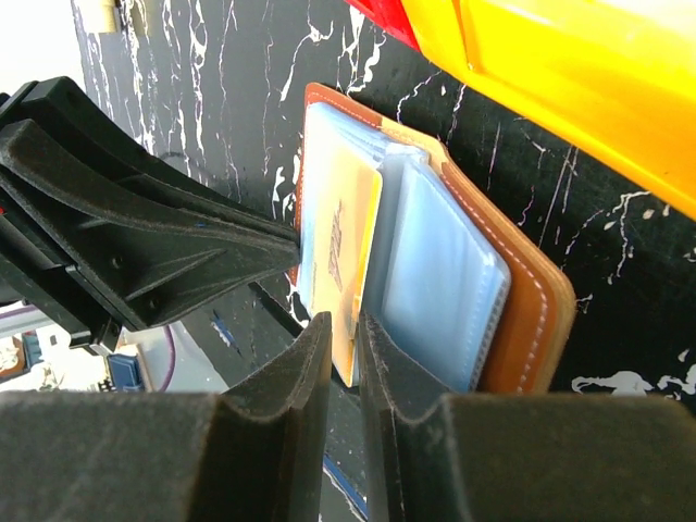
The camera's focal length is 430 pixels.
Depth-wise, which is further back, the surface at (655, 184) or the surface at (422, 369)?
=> The surface at (422, 369)
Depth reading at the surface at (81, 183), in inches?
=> 6.0 inches
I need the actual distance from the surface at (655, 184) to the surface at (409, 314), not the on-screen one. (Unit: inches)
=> 2.9 inches
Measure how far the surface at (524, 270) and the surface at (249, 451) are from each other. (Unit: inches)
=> 2.8 inches
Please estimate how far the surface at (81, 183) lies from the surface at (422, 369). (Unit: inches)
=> 5.4 inches
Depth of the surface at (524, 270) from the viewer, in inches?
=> 3.6 inches
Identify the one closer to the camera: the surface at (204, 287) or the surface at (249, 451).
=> The surface at (249, 451)
